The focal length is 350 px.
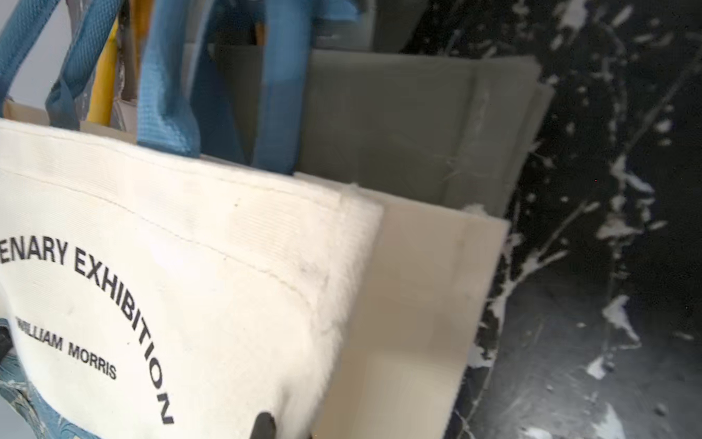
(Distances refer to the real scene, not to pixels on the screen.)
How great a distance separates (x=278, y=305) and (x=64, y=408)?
0.199 meters

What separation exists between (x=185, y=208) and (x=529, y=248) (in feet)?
0.374

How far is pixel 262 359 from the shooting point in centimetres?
9.6

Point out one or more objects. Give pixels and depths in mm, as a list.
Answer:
- bag (206, 264): 109 mm

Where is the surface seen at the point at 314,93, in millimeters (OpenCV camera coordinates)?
(-15, -44, 133)

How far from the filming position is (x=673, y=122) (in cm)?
10.6

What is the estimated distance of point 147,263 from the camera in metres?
0.125

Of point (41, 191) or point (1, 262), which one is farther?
point (1, 262)

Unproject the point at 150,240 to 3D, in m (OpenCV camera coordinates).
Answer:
(-0.077, 0.007, 0.121)

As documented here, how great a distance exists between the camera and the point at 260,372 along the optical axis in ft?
0.317

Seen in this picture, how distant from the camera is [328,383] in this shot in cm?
8.2

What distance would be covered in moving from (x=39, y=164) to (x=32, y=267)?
0.224ft

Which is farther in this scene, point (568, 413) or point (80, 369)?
point (80, 369)

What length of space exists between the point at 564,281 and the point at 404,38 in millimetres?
97

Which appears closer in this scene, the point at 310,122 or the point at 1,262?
the point at 310,122

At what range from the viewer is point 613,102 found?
112mm

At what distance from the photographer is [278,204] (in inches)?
3.66

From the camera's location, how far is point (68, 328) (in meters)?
0.171
